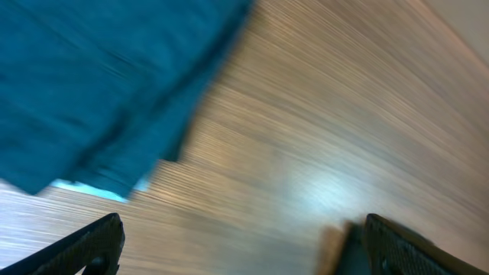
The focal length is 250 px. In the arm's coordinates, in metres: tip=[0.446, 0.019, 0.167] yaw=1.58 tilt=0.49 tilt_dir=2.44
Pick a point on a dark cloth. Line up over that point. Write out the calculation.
Dark cloth: at (111, 62)
Where the gripper would land: (189, 154)
Offset right in the picture ≈ -0.060 m
Offset up in the picture ≈ 0.077 m
Picture right, in the arm's axes = (cos(yaw), sin(yaw)) = (cos(1.58), sin(1.58)) = (-0.009, 1.000)
Picture up, in the arm's axes = (-sin(yaw), cos(yaw)) = (-1.000, -0.009)
Move = offset right × picture right + offset up × picture up = -0.060 × (-0.009, 1.000) + 0.077 × (-1.000, -0.009) = (-0.076, -0.061) m
Goal = tip + move = (0.446, 0.019) + (-0.076, -0.061) = (0.370, -0.042) m
Length of the move = √((-0.076)² + (-0.061)²) = 0.097 m
Lined up before moving (within 0.02 m)? 0.097 ≥ 0.02, so no
